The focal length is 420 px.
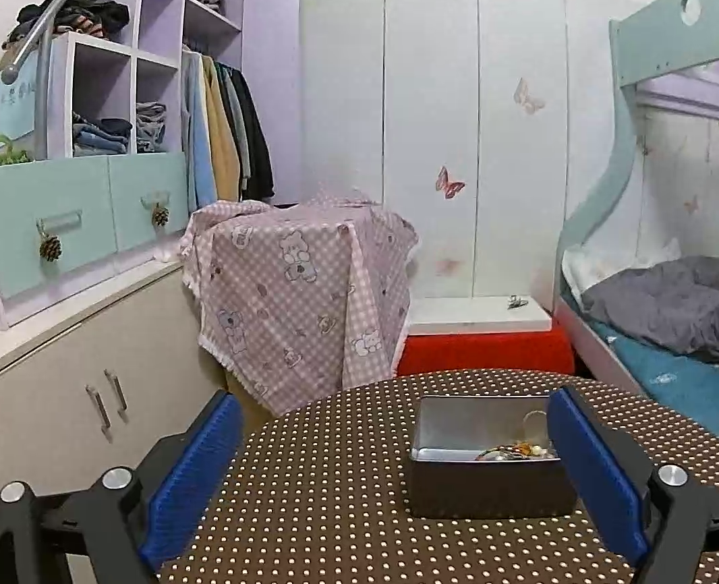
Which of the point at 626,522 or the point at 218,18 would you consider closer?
the point at 626,522

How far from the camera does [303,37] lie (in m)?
1.52

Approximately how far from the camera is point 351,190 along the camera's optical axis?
5.559ft

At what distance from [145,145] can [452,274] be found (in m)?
1.28

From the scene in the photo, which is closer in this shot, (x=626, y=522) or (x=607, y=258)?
(x=626, y=522)

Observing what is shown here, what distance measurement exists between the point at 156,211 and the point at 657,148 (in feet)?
6.42

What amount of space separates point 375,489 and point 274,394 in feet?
2.77

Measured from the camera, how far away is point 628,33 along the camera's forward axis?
3.881 ft

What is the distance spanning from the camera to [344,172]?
1.68 metres

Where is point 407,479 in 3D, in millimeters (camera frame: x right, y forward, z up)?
(40, 350, -169)

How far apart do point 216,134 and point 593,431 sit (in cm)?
135.0

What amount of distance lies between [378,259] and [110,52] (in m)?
1.00

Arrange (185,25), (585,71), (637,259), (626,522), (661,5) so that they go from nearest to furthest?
(626,522)
(661,5)
(185,25)
(585,71)
(637,259)

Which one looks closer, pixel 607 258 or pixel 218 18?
pixel 218 18

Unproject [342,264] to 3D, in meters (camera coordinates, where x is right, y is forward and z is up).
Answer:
(-0.041, 1.028, 0.067)

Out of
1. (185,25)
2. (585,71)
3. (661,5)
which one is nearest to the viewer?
(661,5)

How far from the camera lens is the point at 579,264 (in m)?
1.53

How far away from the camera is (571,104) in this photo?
57.51 inches

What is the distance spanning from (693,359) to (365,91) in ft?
5.05

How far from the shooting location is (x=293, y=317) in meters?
1.08

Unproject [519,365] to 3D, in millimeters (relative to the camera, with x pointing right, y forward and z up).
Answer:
(587, 1453, -274)

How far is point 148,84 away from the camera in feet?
3.50

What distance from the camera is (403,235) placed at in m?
1.51
